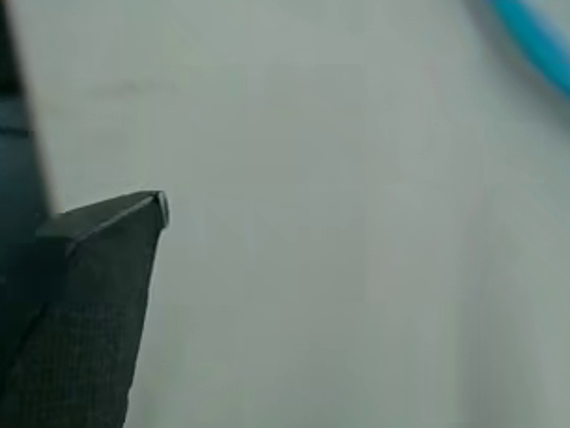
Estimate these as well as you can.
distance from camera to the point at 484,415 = 17.7 cm
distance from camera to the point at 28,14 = 30.4 cm
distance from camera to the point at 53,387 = 7.0 cm
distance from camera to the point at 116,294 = 8.7 cm
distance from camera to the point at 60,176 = 24.7 cm
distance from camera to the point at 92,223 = 8.5 cm
